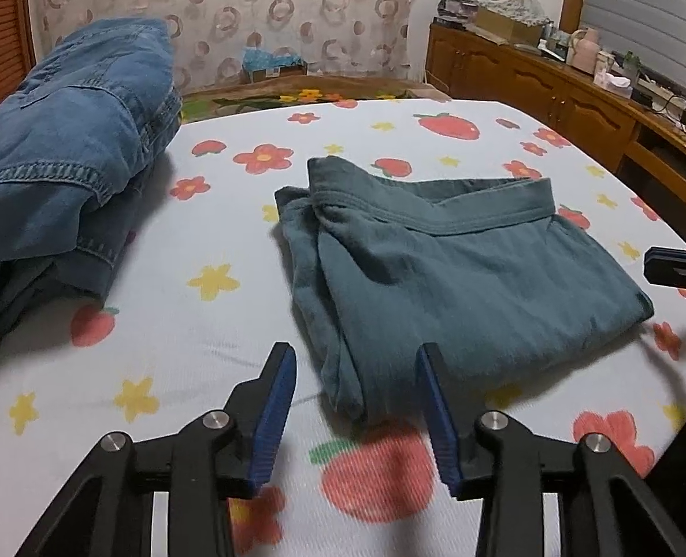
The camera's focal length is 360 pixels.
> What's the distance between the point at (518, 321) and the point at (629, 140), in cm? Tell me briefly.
roughly 134.2cm
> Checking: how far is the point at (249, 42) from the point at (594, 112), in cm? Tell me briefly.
It comes to 169.5cm.
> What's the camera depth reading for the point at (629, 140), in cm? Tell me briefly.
That's 92.0cm.
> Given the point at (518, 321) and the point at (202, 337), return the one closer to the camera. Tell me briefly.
I'd say the point at (518, 321).
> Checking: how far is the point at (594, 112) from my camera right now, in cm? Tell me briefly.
I'd estimate 102.2cm.
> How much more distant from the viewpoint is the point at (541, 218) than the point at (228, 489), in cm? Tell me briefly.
Approximately 15.5cm.
